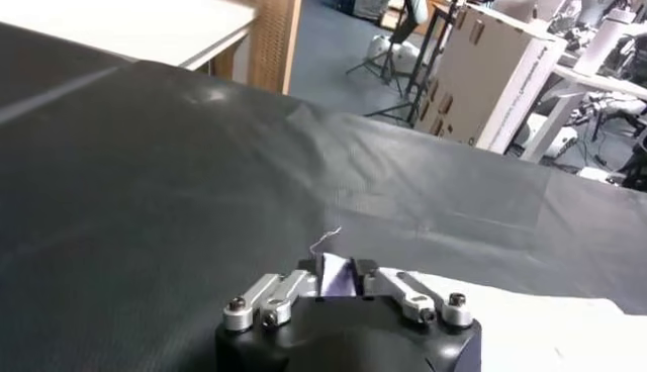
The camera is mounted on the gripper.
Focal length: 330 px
Of the surface at 174,237 and the surface at 124,348, the one in front from the camera's view is the surface at 124,348.
By my estimate, the surface at 336,238 is 10.0 inches from the camera.
In this image, the depth of the surface at 522,282 is roughly 10.2 inches.
The real-world distance between the surface at 60,323 and the surface at 124,348 is approximately 1.4 inches.
The surface at 516,344 appears at a camera distance of 8.3 inches.
From the viewpoint of this photo, the surface at 515,97 is 41.6 inches away.
From where the picture was taken, the surface at 60,323 is about 6.4 inches away.
Straight-line distance, the surface at 522,282 to the surface at 336,238: 6.0 inches.
